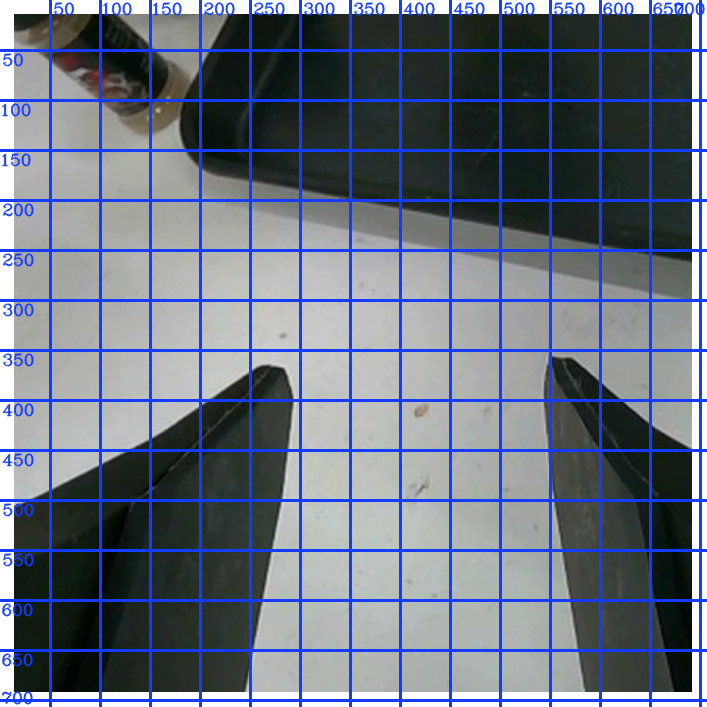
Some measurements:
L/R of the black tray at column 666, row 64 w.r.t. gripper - Right.
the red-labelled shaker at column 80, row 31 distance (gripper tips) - 278 millimeters.
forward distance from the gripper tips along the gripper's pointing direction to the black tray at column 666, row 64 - 174 millimeters.
